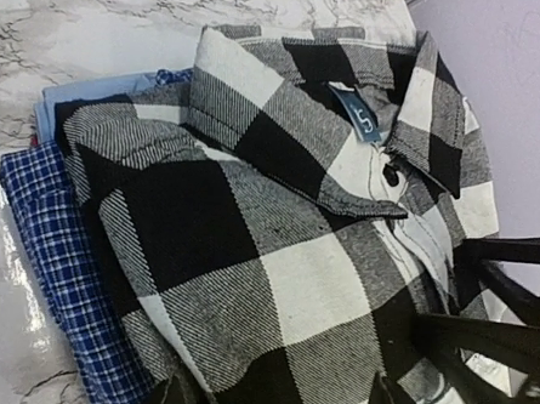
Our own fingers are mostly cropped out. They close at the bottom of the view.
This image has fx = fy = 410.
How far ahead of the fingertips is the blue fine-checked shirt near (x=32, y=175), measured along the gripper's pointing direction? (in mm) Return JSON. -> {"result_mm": 80}
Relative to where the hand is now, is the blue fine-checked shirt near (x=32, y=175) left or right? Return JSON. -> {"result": "left"}
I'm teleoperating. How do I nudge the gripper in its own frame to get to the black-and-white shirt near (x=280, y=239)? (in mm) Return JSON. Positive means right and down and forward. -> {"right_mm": 1, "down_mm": -10, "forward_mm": 61}
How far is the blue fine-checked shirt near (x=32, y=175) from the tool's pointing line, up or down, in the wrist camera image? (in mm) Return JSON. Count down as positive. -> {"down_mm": -27}
